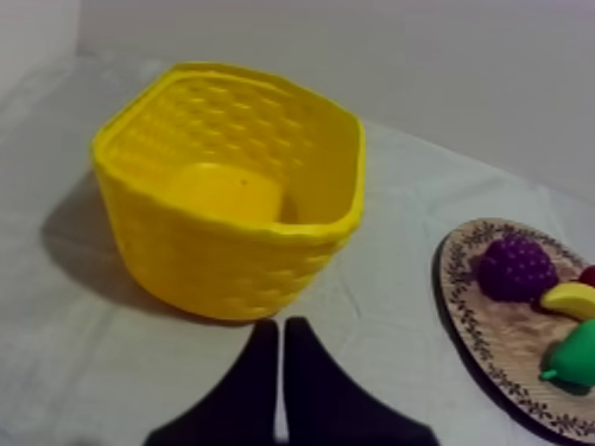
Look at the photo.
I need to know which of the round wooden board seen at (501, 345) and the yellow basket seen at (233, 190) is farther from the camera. the yellow basket
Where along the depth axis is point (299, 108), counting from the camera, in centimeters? 44.2 centimeters
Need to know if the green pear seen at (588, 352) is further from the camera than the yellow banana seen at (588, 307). no
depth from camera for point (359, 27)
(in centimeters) 61.5 centimeters
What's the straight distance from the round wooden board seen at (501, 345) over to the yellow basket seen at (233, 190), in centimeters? 30.3 centimeters
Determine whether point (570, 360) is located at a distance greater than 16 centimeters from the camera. yes
